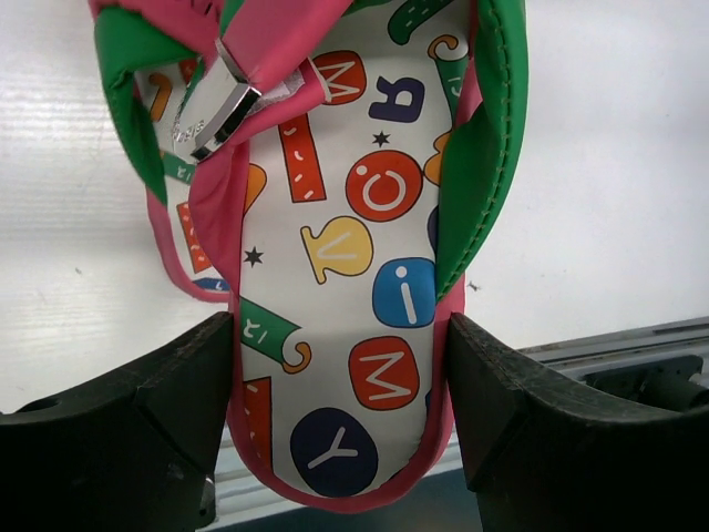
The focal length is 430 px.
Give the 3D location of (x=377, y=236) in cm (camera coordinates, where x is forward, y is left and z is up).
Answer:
(13.1, -0.6, 1.1)

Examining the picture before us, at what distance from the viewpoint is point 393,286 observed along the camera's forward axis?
5.11 inches

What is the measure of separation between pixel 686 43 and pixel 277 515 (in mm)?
614

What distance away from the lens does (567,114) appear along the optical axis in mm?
407

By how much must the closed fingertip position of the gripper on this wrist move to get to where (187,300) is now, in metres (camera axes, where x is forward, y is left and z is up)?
(0.159, 0.116, -0.004)

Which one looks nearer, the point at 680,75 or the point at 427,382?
the point at 427,382

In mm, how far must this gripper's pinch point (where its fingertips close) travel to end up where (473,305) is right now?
283

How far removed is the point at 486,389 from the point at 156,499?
74 millimetres

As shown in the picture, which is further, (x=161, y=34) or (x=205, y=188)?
(x=161, y=34)

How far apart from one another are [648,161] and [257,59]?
1.656ft

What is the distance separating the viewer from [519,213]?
40.7 centimetres

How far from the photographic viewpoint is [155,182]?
0.246m

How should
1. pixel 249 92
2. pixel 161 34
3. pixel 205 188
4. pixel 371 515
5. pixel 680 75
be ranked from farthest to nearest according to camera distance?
pixel 680 75, pixel 371 515, pixel 161 34, pixel 205 188, pixel 249 92

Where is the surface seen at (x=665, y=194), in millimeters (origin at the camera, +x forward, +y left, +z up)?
(482, -346, 87)

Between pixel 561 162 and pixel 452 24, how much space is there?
1.114ft

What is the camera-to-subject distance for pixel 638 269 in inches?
19.29

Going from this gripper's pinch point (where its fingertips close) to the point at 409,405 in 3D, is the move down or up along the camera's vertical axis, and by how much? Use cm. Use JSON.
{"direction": "down", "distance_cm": 2.3}

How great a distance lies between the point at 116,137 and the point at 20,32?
2.75 inches

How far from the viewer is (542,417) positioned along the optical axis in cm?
7.0

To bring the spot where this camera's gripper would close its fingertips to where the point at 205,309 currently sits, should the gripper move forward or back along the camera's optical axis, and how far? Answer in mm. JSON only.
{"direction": "forward", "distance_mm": 165}

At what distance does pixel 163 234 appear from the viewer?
0.268 m

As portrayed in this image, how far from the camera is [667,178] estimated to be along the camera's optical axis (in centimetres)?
47.8

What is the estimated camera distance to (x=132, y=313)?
0.296 meters

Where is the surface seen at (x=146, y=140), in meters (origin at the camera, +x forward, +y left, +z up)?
(0.235, 0.115, 0.072)

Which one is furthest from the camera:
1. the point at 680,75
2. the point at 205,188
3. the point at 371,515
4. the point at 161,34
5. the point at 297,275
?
the point at 680,75

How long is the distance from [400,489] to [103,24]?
23.5 centimetres
